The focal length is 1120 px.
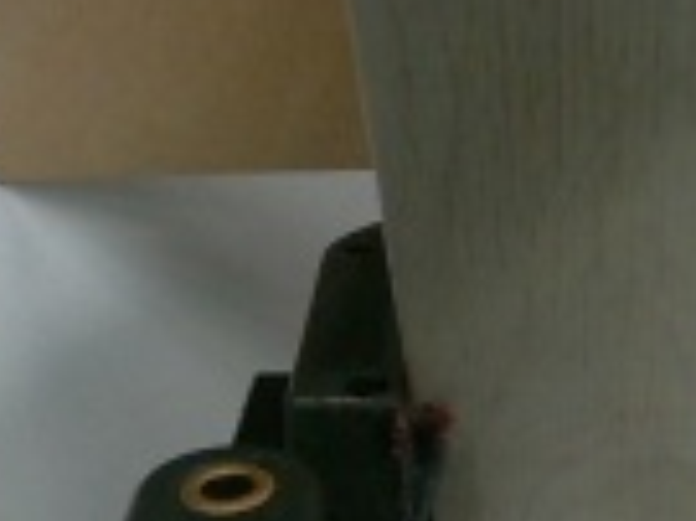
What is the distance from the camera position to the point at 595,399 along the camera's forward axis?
7.5 cm

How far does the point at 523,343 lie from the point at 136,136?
0.563ft

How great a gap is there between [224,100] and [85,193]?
0.220 ft

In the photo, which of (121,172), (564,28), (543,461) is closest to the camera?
(564,28)

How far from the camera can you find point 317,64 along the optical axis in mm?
207

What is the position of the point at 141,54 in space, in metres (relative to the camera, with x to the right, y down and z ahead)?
(-0.039, -0.040, 0.221)

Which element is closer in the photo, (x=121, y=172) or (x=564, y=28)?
(x=564, y=28)

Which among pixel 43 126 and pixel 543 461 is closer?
pixel 543 461

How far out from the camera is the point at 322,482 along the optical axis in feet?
0.26

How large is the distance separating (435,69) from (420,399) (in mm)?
26

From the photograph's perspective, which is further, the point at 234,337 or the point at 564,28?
the point at 234,337

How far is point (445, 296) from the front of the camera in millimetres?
72

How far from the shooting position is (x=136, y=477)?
229 mm

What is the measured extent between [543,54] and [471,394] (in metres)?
0.03

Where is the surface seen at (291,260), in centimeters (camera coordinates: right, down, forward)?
(-1.3, 0.0, 27.3)

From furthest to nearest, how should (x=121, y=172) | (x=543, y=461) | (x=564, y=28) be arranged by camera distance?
(x=121, y=172), (x=543, y=461), (x=564, y=28)

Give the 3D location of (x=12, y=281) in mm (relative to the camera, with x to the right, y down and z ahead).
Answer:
(-72, 5, 251)

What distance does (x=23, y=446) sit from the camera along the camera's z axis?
0.23 m

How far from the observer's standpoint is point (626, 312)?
0.228 ft

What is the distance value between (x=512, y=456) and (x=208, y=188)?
21.0 centimetres

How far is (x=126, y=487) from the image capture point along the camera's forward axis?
227 mm

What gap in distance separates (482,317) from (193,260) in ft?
0.65

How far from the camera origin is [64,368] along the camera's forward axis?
0.24 metres
